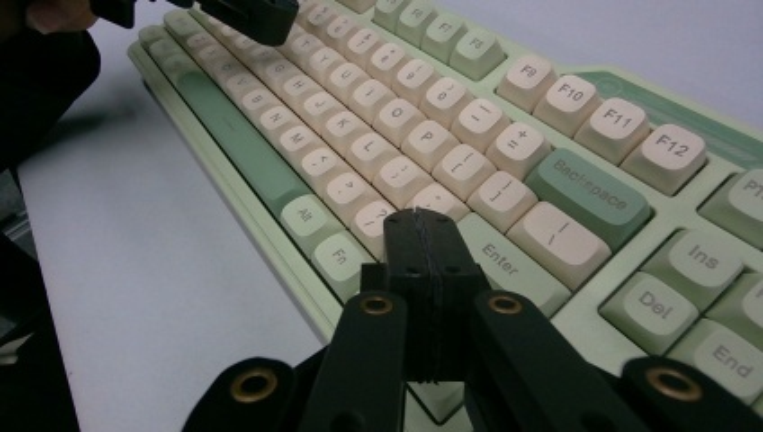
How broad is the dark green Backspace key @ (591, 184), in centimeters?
1.8 cm
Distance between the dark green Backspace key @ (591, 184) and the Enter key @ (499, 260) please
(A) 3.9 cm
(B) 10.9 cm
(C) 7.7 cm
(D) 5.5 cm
(A) 3.9 cm
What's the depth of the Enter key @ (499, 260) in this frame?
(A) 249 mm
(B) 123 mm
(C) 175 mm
(B) 123 mm
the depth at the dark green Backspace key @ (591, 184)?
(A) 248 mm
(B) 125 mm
(B) 125 mm
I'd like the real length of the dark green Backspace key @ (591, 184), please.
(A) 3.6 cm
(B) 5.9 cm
(A) 3.6 cm
